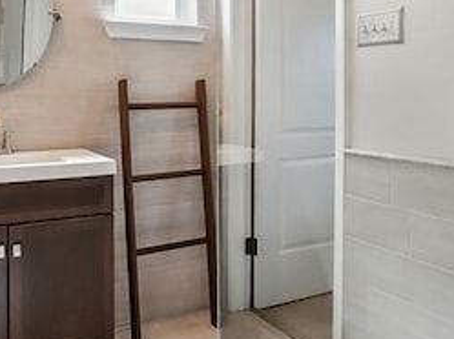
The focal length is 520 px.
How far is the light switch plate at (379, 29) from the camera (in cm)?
172.9
